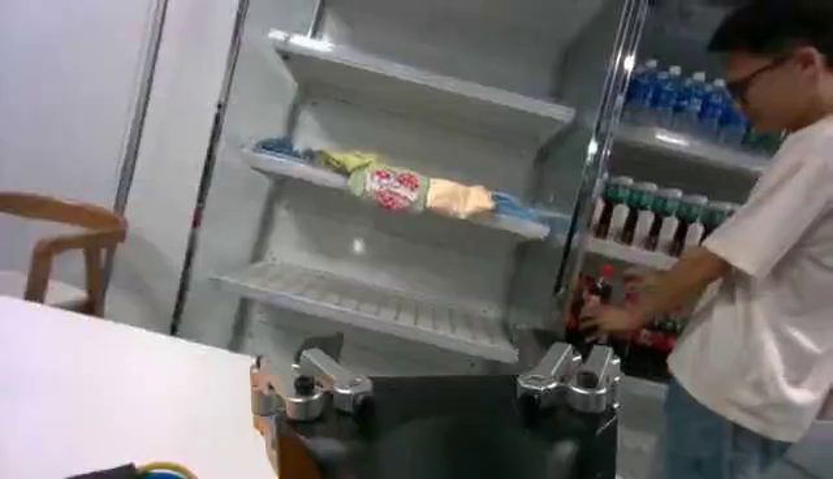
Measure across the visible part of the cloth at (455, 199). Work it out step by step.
Physical size ≈ 18.6 cm
Edges: (427, 194), (493, 206)
Apparent size = √((493 − 427)² + (206 − 194)²) = 67 px
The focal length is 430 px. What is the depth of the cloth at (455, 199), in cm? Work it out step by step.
Depth = focal length × physical size / apparent size = 430 × 18.6 / 67 = 119.4 cm
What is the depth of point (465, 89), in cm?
116.6
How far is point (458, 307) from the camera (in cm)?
156.6
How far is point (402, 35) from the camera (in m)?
1.548
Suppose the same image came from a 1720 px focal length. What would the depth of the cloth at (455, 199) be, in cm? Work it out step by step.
Depth = focal length × physical size / apparent size = 1720 × 18.6 / 67 = 477.5 cm
